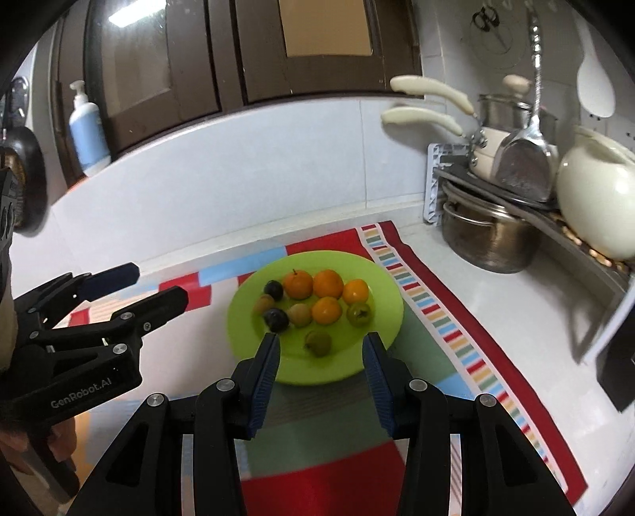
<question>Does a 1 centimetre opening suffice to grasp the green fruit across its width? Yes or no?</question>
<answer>no</answer>
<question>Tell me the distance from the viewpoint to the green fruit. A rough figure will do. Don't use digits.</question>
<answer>twenty-five centimetres</answer>
